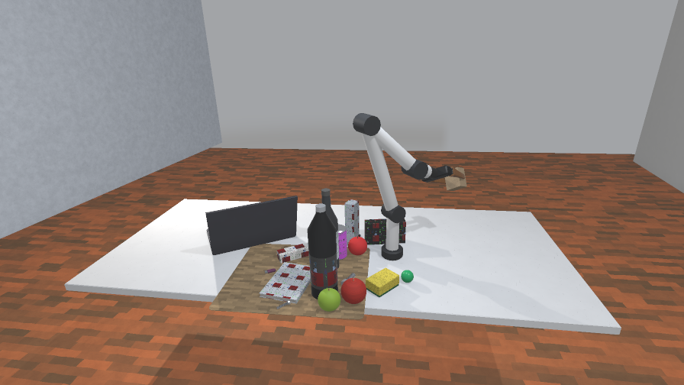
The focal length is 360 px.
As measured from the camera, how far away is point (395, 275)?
121.0 centimetres

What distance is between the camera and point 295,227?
1528mm

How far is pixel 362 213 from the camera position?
176.5cm

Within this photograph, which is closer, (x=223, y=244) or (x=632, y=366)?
(x=223, y=244)

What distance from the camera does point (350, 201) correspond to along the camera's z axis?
1428 millimetres

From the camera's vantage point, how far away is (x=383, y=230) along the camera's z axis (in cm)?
146.2

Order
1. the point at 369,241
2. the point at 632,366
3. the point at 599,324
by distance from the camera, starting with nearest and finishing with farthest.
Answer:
the point at 599,324 < the point at 369,241 < the point at 632,366

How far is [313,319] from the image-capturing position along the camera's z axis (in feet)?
7.22

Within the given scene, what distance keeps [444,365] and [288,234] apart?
107.8cm

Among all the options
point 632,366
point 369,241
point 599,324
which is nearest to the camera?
point 599,324

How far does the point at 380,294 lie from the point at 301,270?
0.30 metres

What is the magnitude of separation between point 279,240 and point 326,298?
514 millimetres

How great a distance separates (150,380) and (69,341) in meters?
0.66

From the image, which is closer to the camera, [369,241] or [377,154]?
[377,154]

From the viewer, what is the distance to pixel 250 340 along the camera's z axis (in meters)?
2.06

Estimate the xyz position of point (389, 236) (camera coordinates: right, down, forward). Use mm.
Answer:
(177, 163, 1352)

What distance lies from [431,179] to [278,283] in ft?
2.17

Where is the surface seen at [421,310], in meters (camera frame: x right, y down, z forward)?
(0.243, 0.359, 1.109)

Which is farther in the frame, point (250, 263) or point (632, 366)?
point (632, 366)

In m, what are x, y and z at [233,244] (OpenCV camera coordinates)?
(-0.431, 0.207, 1.445)

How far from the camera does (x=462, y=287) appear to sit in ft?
3.97

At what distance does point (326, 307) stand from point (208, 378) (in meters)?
1.13

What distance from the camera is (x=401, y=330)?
210.1 cm
